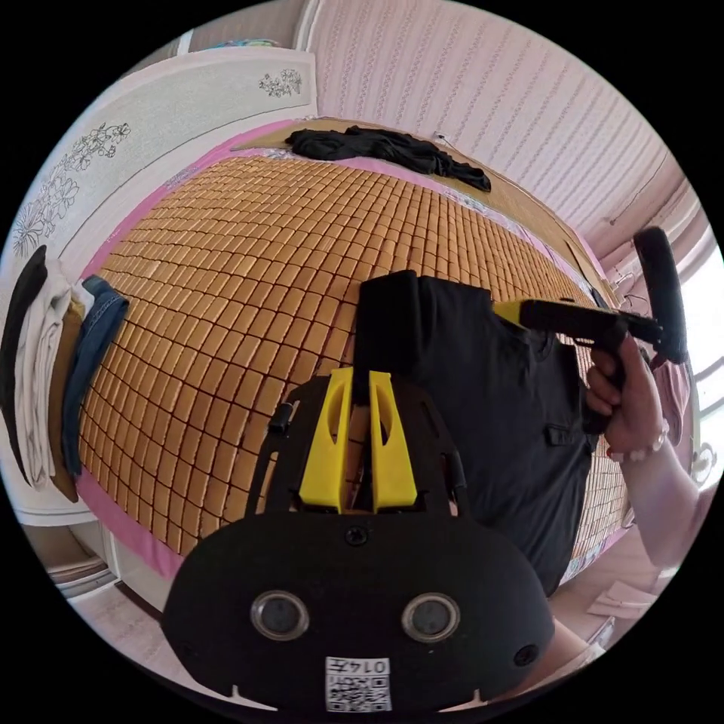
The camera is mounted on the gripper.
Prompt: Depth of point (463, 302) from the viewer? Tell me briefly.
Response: Point (463, 302) has a depth from the camera of 44.4 centimetres.

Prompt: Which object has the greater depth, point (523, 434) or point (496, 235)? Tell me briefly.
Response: Between point (523, 434) and point (496, 235), the one lying at greater depth is point (496, 235).

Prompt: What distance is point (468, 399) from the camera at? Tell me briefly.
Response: Point (468, 399) has a depth from the camera of 37.1 centimetres.

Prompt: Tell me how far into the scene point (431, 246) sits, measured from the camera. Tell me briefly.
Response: From the lens, point (431, 246) is about 49.4 centimetres away.

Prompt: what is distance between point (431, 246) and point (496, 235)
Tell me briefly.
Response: The real-world distance between point (431, 246) and point (496, 235) is approximately 40.1 centimetres.

